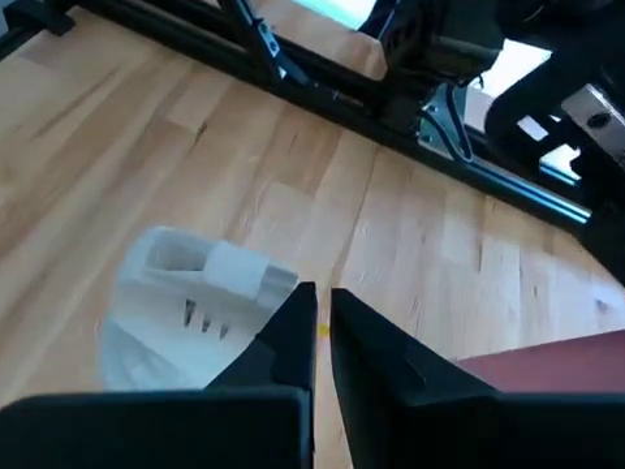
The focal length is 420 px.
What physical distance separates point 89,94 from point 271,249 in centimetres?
22.2

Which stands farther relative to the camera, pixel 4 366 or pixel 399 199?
pixel 399 199

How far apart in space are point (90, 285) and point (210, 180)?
13.3 cm

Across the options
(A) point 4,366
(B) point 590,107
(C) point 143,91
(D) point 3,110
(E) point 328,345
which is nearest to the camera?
(E) point 328,345

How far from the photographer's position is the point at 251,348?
0.071 metres

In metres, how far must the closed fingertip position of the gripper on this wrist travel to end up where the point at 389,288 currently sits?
0.271

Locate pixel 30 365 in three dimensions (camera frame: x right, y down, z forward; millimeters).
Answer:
(-180, 84, 257)

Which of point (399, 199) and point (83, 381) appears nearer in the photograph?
point (83, 381)

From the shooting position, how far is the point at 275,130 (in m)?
0.422

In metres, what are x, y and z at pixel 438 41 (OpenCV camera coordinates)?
(0.104, -0.161, 0.353)

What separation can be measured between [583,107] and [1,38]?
46.7 centimetres

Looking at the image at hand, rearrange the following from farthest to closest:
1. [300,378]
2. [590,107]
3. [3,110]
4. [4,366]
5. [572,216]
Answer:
1. [572,216]
2. [3,110]
3. [4,366]
4. [590,107]
5. [300,378]

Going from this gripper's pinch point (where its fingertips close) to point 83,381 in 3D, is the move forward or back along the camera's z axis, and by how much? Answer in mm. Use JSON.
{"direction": "forward", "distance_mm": 153}

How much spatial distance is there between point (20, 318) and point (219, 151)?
0.684 feet

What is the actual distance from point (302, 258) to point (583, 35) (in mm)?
265

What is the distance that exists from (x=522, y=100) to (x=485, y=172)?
0.359m

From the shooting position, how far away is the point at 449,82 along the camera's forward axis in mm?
401

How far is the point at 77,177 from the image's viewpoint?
1.084 ft

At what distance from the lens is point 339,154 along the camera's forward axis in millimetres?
433

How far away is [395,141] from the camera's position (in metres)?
0.452

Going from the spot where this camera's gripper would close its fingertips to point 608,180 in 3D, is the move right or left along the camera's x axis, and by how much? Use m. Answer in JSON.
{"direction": "right", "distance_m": 0.090}

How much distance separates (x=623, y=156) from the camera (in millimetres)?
131

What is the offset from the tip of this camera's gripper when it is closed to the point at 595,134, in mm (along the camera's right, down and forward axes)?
(78, -48, 17)

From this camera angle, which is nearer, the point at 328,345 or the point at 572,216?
the point at 328,345

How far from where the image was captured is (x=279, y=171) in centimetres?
39.8

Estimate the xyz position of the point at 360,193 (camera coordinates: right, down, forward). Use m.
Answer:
(0.046, -0.040, 0.415)

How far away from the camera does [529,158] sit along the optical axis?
0.143m
